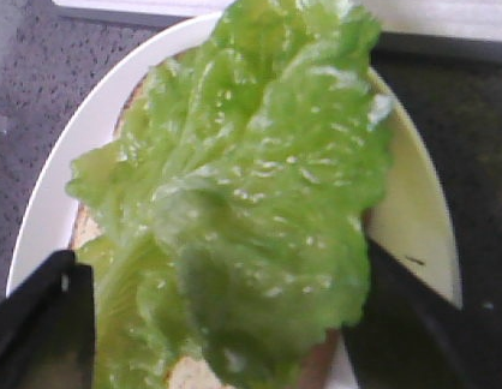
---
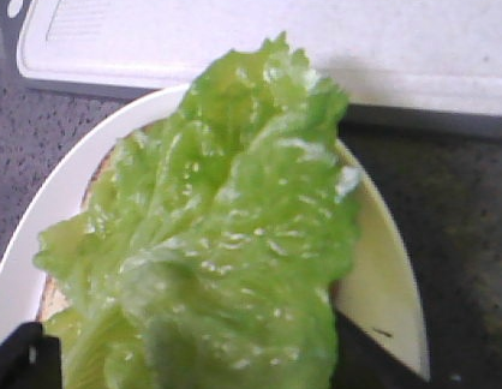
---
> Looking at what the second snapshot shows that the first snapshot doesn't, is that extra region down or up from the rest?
up
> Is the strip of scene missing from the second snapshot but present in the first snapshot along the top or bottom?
bottom
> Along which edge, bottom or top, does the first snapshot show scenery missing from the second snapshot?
bottom
